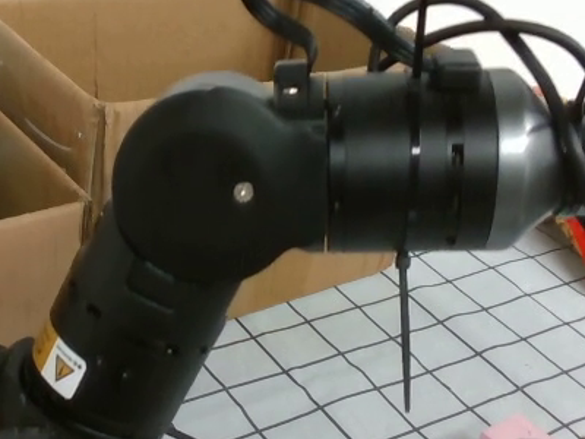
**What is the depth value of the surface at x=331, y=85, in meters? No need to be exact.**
0.27 m

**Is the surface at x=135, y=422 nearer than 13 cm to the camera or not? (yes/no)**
no

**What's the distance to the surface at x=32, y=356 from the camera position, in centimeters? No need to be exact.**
30 cm

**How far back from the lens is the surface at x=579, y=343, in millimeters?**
686 mm

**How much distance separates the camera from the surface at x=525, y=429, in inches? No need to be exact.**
21 in

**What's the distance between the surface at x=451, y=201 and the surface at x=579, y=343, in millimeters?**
465 mm

